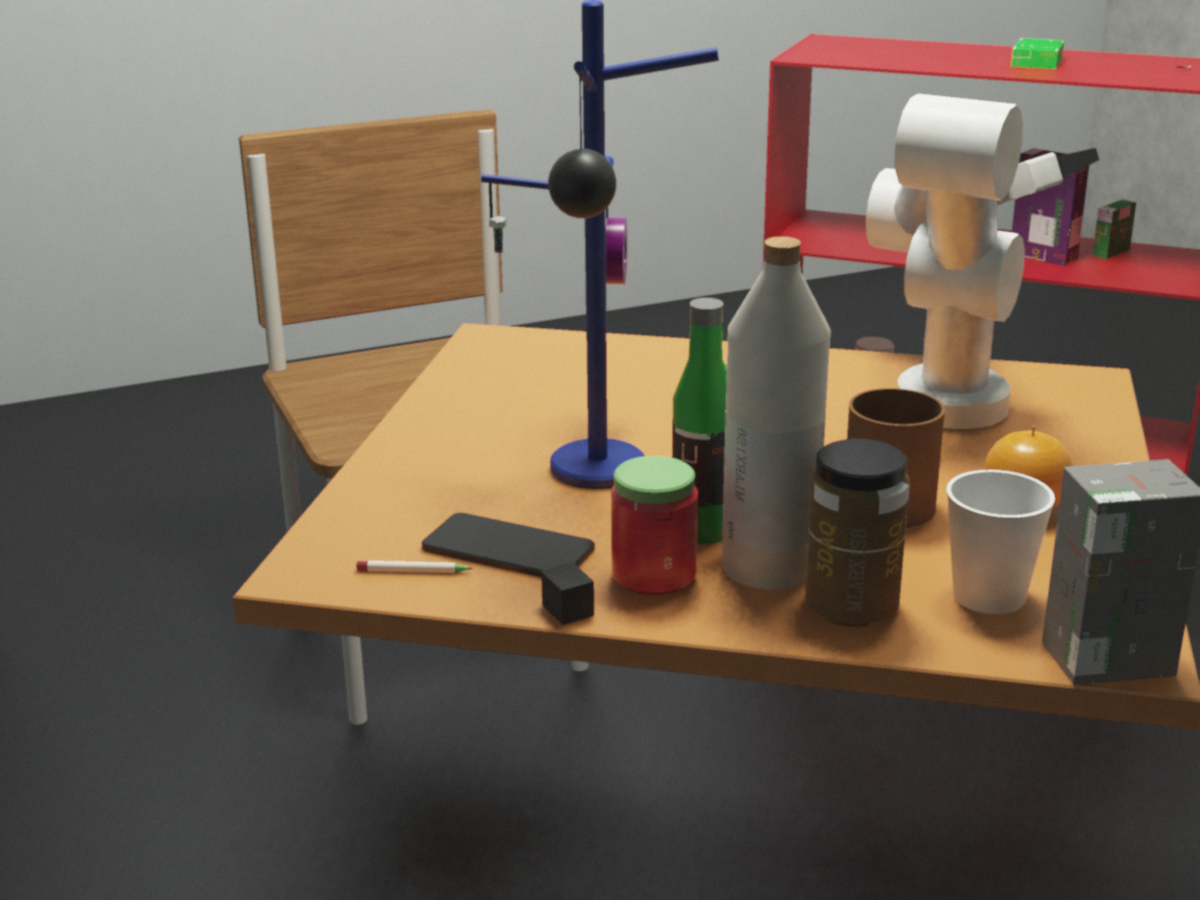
depth at the box located at (1122, 571): 123 cm
the cup located at (993, 540) distance to camera: 134 cm
depth to the spot at (818, 692): 256 cm
camera depth of the spot at (750, 786): 234 cm
